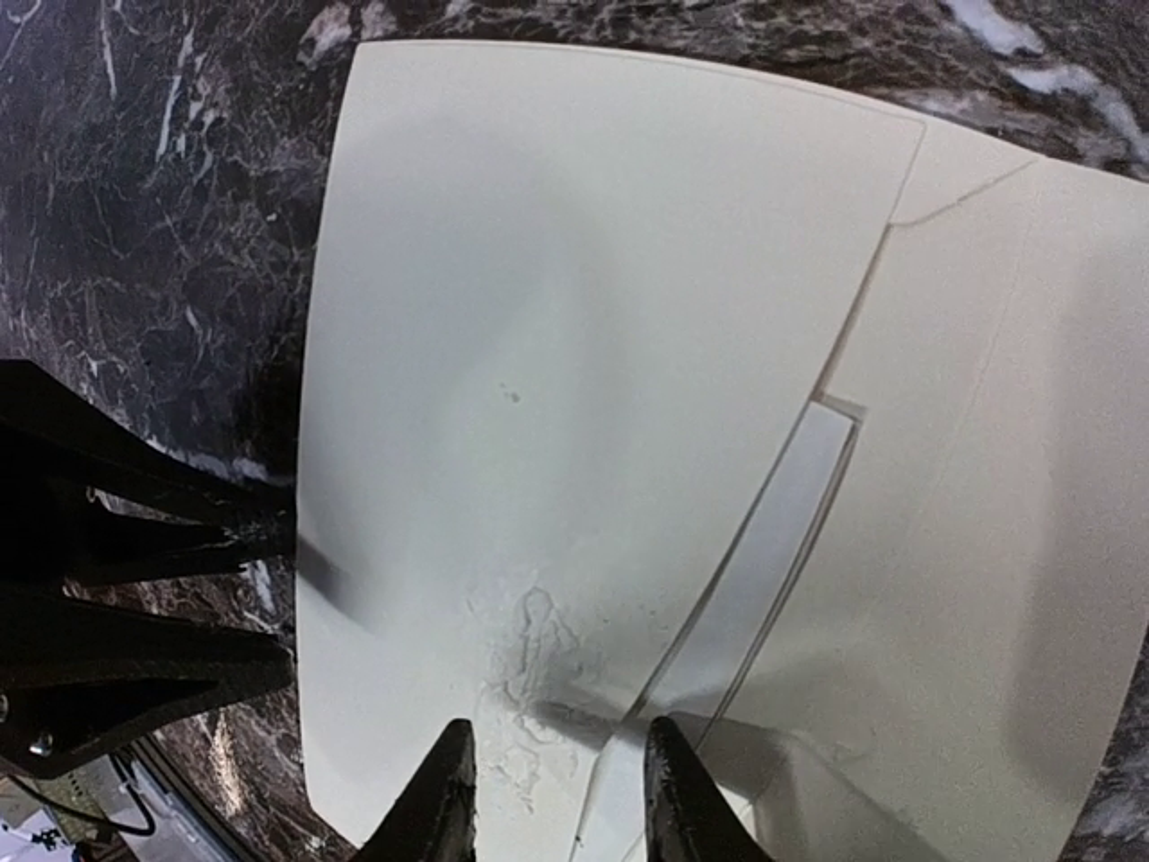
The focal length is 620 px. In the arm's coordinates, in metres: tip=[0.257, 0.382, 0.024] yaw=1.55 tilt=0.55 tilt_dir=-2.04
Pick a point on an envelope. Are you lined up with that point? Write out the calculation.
Envelope: pixel (604, 268)
Spot straight below the gripper: (584, 715)
Error right in the picture ≈ 0.003 m
Error up in the picture ≈ 0.075 m
Picture right, in the arm's axes = (cos(yaw), sin(yaw)) = (cos(1.55), sin(1.55)) = (0.021, 1.000)
Picture up, in the arm's axes = (-sin(yaw), cos(yaw)) = (-1.000, 0.021)
Move = error right · picture right + error up · picture up = 0.003 · (0.021, 1.000) + 0.075 · (-1.000, 0.021) = (-0.075, 0.005) m
New position = tip + move = (0.257, 0.382) + (-0.075, 0.005) = (0.182, 0.387) m
Distance to move = √((-0.075)² + 0.005²) = 0.075 m
Lined up (within 0.02 m)? 0.075 ≥ 0.02, so no
